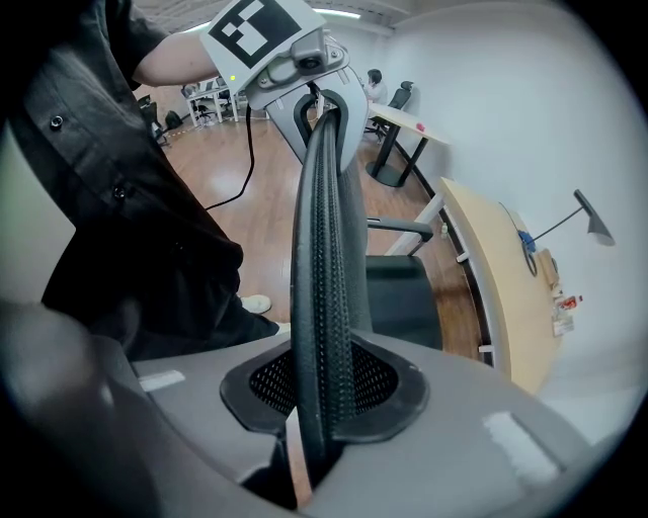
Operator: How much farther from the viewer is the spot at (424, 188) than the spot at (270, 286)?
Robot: around 0.90 m
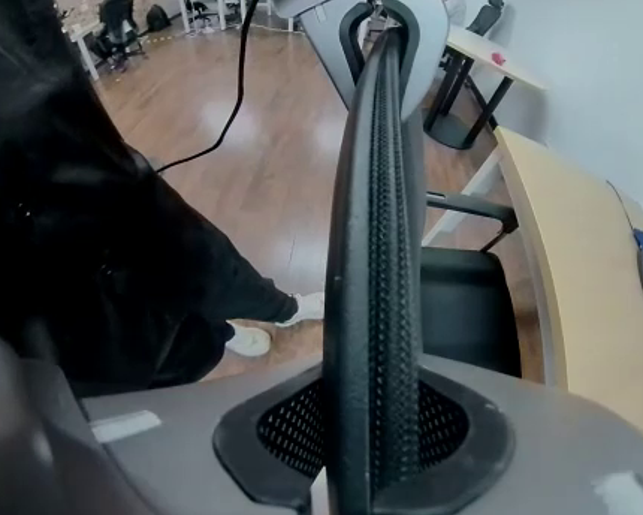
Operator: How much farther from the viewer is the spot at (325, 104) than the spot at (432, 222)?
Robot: around 0.41 m
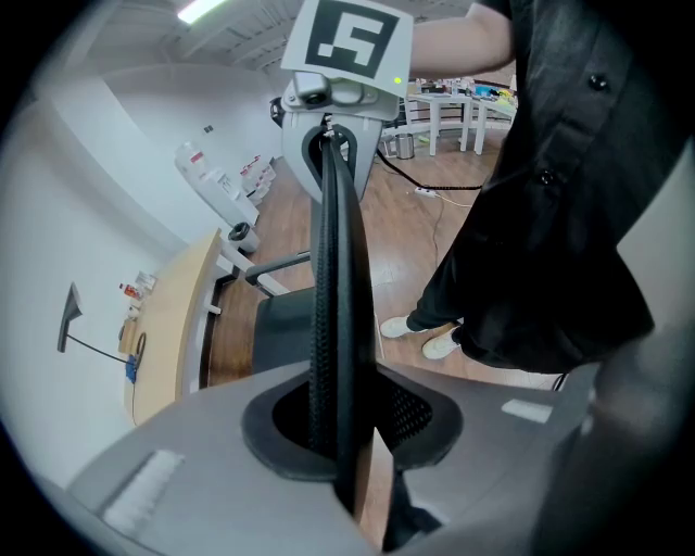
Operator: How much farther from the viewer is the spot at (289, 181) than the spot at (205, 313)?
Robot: around 1.05 m
